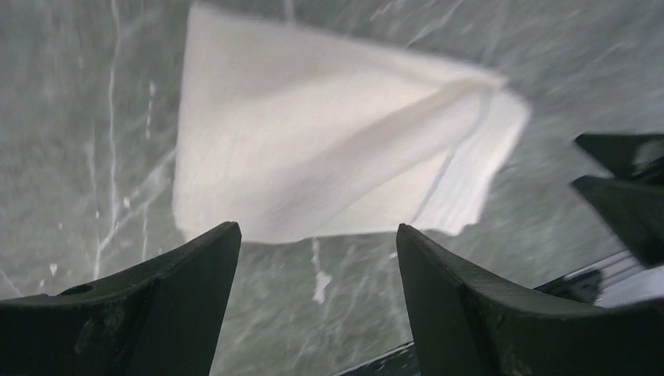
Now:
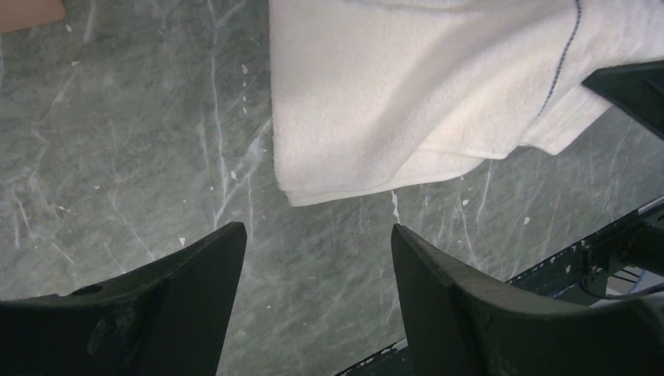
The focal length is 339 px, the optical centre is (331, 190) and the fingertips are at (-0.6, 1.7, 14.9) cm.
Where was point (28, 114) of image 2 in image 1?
out of view
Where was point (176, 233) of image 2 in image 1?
[46, 260]
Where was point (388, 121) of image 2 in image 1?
[311, 174]
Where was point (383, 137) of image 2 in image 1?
[303, 193]
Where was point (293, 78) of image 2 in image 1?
[205, 109]
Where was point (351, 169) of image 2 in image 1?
[263, 215]
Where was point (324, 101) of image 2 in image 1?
[239, 140]
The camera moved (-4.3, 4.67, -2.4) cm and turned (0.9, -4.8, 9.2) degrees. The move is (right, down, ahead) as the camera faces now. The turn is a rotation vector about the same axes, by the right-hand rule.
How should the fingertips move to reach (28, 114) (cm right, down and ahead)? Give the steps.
Match in image 1: out of view, so can't triangulate
Depth: about 21.7 cm
Right of the camera: about -19.6 cm
Down from the camera: about -4.9 cm
Offset = (right, down, depth) - fingertips = (-19.6, -4.9, 21.7) - (-0.6, 1.7, 14.9) = (-19.0, -6.6, 6.8) cm
Is that point where the fingertips would close? no
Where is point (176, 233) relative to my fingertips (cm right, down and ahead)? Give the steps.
Match in image 1: (46, 260)
Lens distortion: small
With the camera's turn undone = (46, 260) rotated by (-0.9, 4.8, -9.2) degrees = (104, 301)
Disparity in x = 104 - 176 = -72 px
Pixels from centre = 104 - 331 = -227 px
Depth = (focal length * move right - pixels from centre * move ahead) / disparity = (339 * (-4.3) - (-227) * (-2.4)) / (-72) = (-1457.7 - 544.8) / (-72) = -2002.5 / (-72) = 27.8 cm
Right of the camera = (x - centre x) * depth / focal length = (176 - 331) * 27.8 / 339 = -12.7 cm
Down from the camera = (y - centre y) * depth / focal length = (233 - 190) * 27.8 / 339 = 3.5 cm
Offset = (right, down, depth) - fingertips = (-12.7, 3.5, 27.8) - (-0.6, 1.7, 14.9) = (-12.1, 1.8, 12.9) cm
Is that point where the fingertips would close? no
